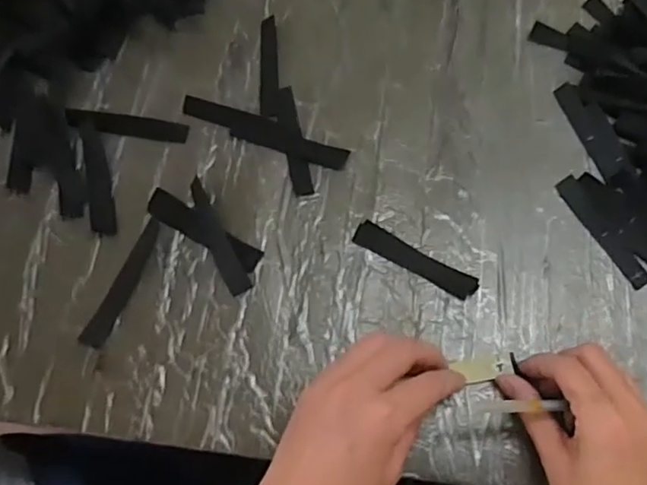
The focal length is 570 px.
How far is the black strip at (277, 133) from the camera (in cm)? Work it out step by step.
Opposite edges: (183, 104), (347, 159)
True size ≈ 13.2 cm
Size in the image = √((347 − 183)² + (159 − 104)²) = 173 px
Depth = focal length × true size / size in the image = 570 × 13.2 / 173 = 43.5 cm
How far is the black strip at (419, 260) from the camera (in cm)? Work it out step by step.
Opposite edges: (356, 228), (475, 292)
True size ≈ 9.5 cm
Size in the image = √((475 − 356)² + (292 − 228)²) = 135 px
Depth = focal length × true size / size in the image = 570 × 9.5 / 135 = 40.1 cm
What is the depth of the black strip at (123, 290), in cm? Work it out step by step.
Opposite edges: (159, 224), (86, 346)
True size ≈ 9.7 cm
Size in the image = √((159 − 86)² + (346 − 224)²) = 142 px
Depth = focal length × true size / size in the image = 570 × 9.7 / 142 = 38.9 cm
